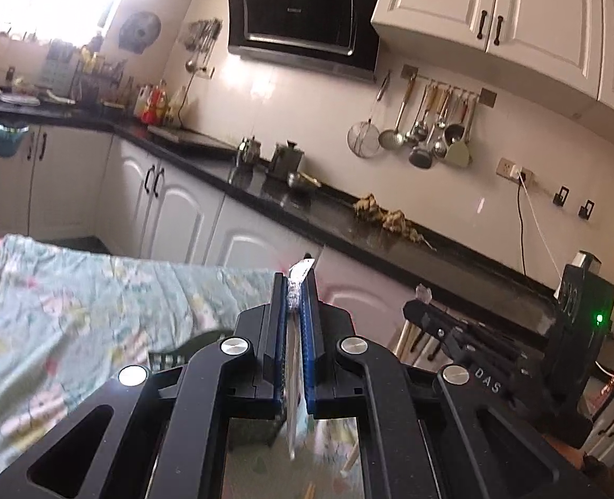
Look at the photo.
Q1. Estimate the camera's range to the surface at (226, 5). No need to be exact. Say it as you would aloud.
A1. One hundred sixty-two centimetres

Q2. Estimate the camera's range to the surface at (325, 124). No need to be exact. Say it as you would aloud.
A2. One hundred forty-five centimetres

Q3. Estimate the camera's range to the surface at (338, 58). No need to be exact. Say it as you would aloud.
A3. One hundred twenty-seven centimetres

Q4. Estimate the camera's range to the surface at (71, 140). No need to be exact. Say it as you would aloud.
A4. One hundred fifteen centimetres

Q5. Estimate the camera's range to the surface at (204, 48). No need to be exact. Say it as you would aloud.
A5. One hundred seventy-two centimetres

Q6. Estimate the camera's range to the surface at (508, 189). No need to be exact. Say it as you would aloud.
A6. One hundred fourteen centimetres

Q7. the depth at the surface at (253, 202)? No need to be exact. Say it as you would aloud.
A7. One hundred centimetres

